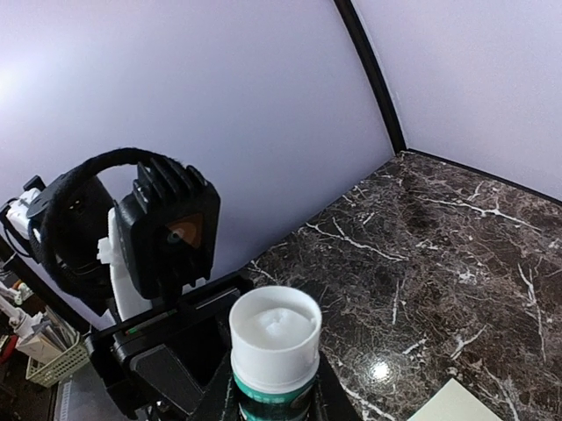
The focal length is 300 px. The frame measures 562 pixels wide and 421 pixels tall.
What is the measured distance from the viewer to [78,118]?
0.506 meters

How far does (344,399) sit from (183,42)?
64.7cm

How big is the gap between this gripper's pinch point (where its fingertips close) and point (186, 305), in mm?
72

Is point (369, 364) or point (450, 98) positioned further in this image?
point (450, 98)

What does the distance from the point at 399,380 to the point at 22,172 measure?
0.790 meters

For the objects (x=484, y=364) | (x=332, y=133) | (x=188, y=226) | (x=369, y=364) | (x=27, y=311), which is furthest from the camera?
(x=27, y=311)

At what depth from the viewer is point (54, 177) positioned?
52.3cm

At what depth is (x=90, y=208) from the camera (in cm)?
16.7

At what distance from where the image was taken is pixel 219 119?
623 millimetres

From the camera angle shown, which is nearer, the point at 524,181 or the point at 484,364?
the point at 484,364

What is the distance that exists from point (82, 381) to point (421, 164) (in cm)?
106.5

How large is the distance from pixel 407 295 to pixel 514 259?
195 millimetres

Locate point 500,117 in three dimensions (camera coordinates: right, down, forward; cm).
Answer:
(44.6, -18.5, 45.4)

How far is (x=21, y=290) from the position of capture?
877 mm

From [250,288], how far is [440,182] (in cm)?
58.9

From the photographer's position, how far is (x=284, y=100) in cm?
66.2

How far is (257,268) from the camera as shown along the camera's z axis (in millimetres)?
683

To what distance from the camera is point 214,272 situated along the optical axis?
74.4cm

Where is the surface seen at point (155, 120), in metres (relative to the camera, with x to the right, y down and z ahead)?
(-0.241, -0.187, 0.571)

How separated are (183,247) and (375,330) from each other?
0.408 metres

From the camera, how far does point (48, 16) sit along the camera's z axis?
0.401 meters

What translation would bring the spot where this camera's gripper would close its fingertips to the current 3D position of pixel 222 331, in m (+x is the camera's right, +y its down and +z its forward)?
(-0.025, 0.008, 0.048)

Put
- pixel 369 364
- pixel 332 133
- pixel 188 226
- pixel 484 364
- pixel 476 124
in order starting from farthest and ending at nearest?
pixel 332 133
pixel 476 124
pixel 369 364
pixel 484 364
pixel 188 226

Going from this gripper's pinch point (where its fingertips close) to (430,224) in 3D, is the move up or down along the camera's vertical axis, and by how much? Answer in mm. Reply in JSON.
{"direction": "up", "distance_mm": 27}

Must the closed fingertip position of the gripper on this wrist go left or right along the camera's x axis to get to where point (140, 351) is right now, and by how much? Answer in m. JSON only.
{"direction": "left", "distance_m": 0.061}

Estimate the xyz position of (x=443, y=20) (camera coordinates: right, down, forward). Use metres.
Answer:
(0.329, -0.366, 0.434)

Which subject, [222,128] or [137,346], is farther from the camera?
[222,128]
